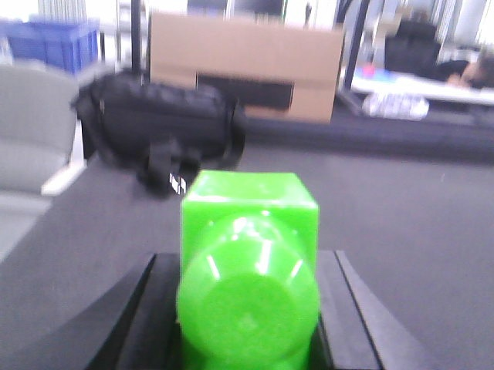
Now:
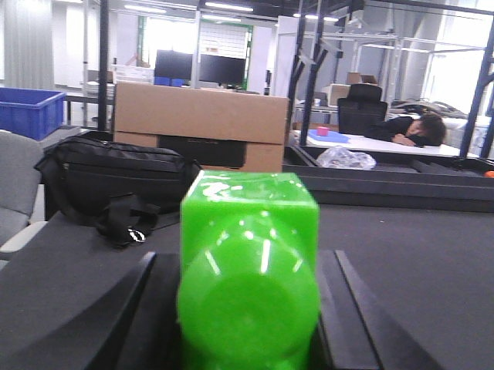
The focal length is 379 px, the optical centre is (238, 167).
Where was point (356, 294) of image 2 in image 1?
on the gripper
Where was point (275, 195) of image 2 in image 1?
moved
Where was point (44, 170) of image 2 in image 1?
[80, 109]
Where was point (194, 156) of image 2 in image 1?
[236, 94]
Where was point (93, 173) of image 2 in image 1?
[131, 115]
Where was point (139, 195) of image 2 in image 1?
[178, 140]
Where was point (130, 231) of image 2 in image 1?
[171, 179]
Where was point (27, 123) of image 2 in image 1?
[60, 58]
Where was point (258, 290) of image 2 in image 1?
moved
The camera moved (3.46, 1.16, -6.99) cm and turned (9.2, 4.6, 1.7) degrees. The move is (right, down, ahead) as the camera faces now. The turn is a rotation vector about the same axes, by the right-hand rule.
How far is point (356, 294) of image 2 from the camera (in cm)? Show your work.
Same point in image 1: it moves with the camera, so can't triangulate
Estimated depth ≈ 9.0 cm
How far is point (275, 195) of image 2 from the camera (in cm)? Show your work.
Same point in image 1: it moved, so can't triangulate
Estimated depth ≈ 9.5 cm
